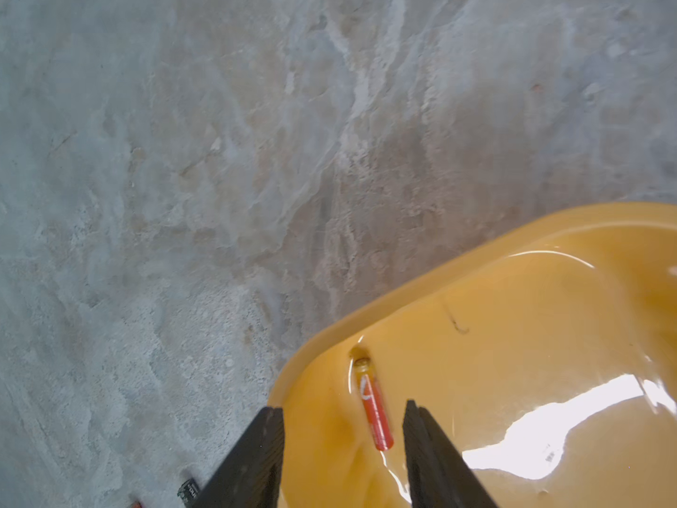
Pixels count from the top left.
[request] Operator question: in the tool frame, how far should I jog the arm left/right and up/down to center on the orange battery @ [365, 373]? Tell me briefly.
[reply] Go 1cm right and 4cm down.
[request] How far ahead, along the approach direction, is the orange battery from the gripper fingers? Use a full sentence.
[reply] Projected onto the approach axis, the distance from the fingertips to the orange battery comes to 5cm.
